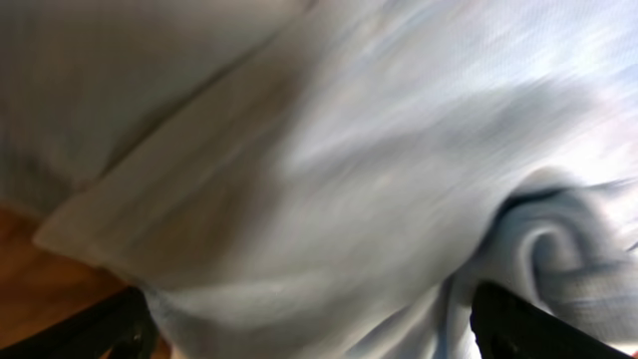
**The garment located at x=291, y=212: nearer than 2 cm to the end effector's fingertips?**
nope

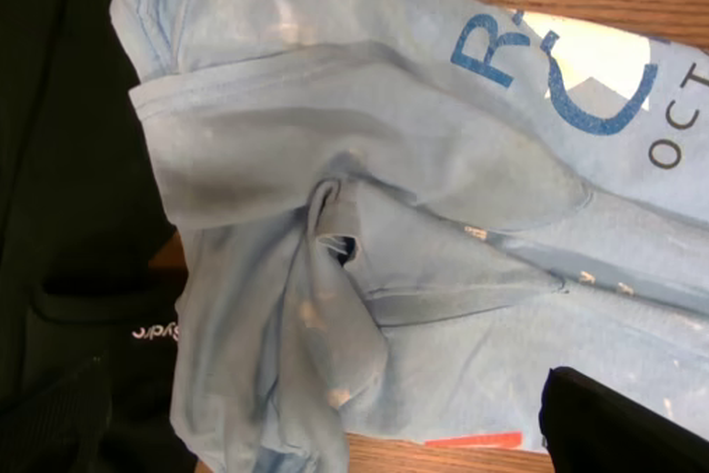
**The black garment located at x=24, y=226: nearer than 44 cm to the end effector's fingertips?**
yep

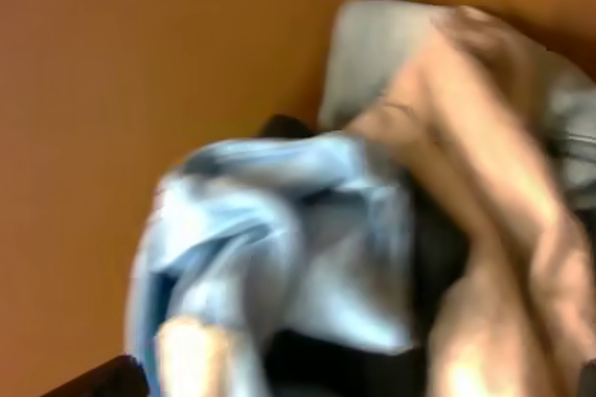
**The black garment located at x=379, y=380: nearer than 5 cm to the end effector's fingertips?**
nope

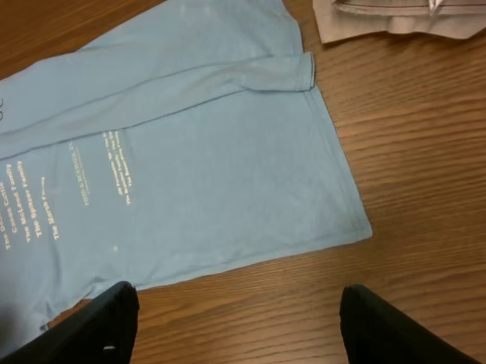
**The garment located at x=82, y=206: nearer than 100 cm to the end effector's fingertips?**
yep

